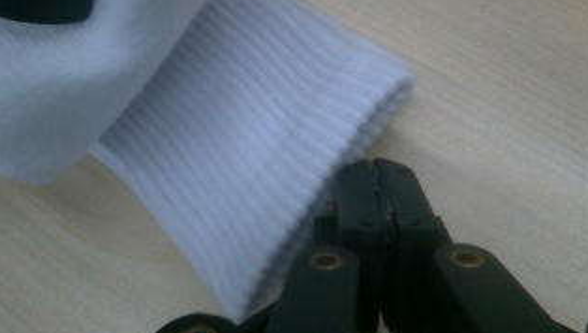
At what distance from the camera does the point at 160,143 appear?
11.4 centimeters
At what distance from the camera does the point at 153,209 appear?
11.4 centimeters
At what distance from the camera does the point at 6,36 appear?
7.3 centimeters
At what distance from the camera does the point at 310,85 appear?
10.3 centimeters
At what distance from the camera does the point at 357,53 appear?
10.3 centimeters
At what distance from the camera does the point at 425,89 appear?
11.7 centimeters
